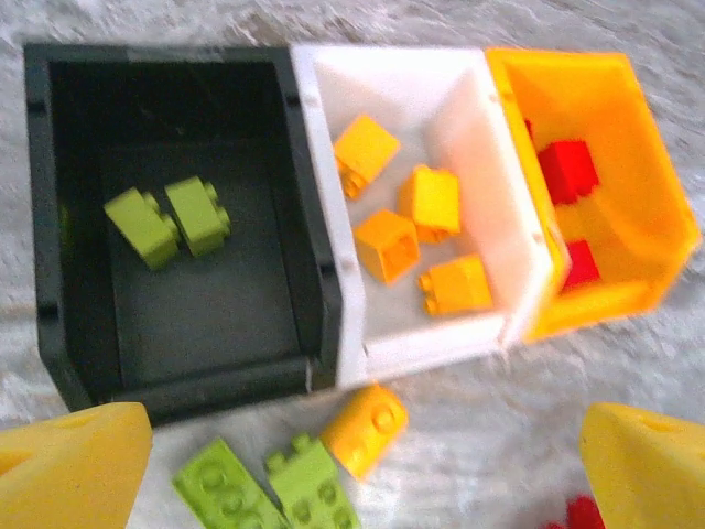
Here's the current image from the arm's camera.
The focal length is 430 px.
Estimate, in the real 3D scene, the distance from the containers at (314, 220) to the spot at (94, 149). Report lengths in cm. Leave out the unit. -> 14.2
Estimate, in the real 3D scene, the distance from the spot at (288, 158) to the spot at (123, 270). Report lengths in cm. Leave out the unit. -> 11.7
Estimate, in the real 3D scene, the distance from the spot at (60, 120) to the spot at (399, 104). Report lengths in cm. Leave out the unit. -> 19.0
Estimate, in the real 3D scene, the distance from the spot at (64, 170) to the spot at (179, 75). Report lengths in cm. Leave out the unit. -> 7.2
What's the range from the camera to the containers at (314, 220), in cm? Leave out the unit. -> 20.5
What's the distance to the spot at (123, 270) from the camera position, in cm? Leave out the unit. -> 24.7
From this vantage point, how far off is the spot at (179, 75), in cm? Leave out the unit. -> 21.7
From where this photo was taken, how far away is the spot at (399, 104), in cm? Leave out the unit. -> 28.4
